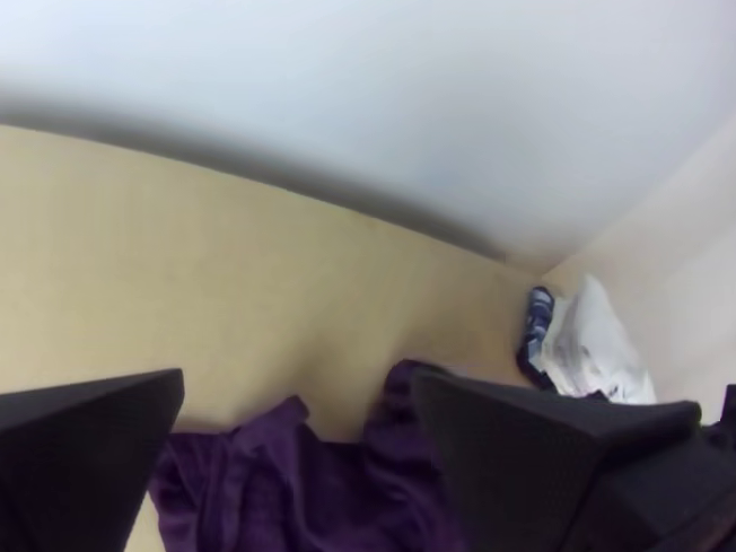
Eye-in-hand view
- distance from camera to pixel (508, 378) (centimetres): 53.8
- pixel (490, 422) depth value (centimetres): 7.4
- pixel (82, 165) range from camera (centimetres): 30.0
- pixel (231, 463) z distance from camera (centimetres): 24.6
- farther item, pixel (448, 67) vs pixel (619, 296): pixel (619, 296)
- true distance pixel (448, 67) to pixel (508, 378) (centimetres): 46.4
